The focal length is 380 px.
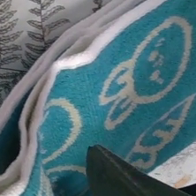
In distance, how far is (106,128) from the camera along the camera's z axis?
214mm

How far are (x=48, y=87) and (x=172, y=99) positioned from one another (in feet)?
0.31

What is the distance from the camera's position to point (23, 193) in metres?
0.15

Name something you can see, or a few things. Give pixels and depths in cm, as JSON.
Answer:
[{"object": "teal towel", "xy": [178, 72], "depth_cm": 22.2}]

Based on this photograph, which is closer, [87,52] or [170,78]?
[87,52]

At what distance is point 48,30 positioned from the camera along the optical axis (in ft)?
0.56

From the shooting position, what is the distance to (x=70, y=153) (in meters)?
0.21

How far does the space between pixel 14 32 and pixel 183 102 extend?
0.402ft

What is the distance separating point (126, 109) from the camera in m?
0.21

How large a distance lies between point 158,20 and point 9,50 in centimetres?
7.1

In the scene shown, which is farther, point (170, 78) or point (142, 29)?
point (170, 78)

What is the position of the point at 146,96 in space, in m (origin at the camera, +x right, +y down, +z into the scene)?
(0.025, -0.001, 0.218)

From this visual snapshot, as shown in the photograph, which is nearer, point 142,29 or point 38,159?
point 38,159

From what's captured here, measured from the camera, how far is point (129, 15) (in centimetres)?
17.3

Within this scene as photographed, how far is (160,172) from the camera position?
1.082 ft

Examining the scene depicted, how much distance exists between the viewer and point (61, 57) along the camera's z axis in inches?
6.37

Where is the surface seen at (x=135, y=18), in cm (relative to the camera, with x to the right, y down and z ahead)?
(1.5, -3.5, 17.5)

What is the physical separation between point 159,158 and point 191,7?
109mm
